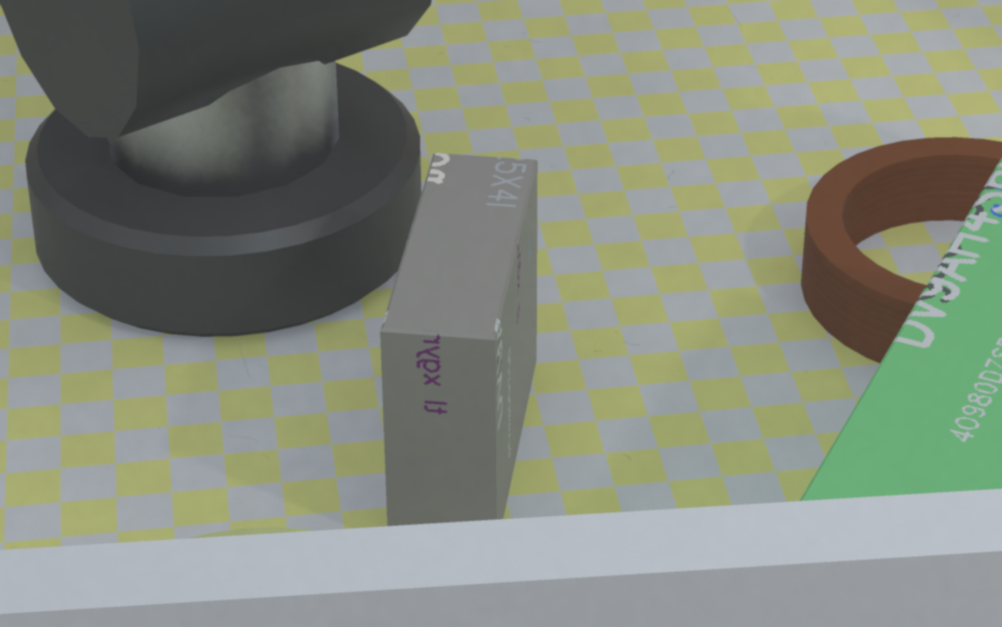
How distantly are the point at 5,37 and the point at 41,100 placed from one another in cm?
4.9

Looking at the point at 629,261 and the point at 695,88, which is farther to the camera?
the point at 695,88

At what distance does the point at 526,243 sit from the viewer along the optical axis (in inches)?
27.32

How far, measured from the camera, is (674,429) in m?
0.720

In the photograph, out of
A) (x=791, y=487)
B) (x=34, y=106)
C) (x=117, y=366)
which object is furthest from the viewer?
(x=34, y=106)

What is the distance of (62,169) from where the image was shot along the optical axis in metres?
0.768

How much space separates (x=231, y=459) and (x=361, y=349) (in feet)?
0.203

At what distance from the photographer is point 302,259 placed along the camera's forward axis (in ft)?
2.444

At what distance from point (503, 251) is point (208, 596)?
34.8 centimetres

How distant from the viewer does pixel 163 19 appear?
27.30 inches

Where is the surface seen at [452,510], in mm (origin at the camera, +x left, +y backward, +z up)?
(13, -670, -51)

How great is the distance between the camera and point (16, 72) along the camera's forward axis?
2.914ft

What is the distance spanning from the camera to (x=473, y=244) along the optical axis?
67.2cm

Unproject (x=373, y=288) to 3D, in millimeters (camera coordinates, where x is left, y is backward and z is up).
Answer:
(38, -769, 8)

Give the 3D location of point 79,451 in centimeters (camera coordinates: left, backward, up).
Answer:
(11.6, -71.3, -3.8)

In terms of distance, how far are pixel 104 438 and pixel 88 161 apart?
0.098m

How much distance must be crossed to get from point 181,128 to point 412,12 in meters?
0.075

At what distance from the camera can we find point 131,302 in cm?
75.2

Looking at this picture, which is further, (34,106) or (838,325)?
(34,106)

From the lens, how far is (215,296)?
0.745 metres

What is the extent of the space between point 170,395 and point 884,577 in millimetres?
425

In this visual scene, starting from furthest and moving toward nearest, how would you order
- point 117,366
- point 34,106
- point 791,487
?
point 34,106 > point 117,366 > point 791,487

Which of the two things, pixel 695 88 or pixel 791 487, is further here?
pixel 695 88
